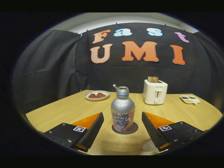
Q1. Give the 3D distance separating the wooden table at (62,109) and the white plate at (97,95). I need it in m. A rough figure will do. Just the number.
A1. 0.33

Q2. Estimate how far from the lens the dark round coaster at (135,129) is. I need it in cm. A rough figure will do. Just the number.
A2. 23

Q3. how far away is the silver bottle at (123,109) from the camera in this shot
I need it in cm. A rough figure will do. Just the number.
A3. 19

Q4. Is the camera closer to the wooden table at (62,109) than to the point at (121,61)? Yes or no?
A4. yes

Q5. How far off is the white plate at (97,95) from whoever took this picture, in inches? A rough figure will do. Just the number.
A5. 26

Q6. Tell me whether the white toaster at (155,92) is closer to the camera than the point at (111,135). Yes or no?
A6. no

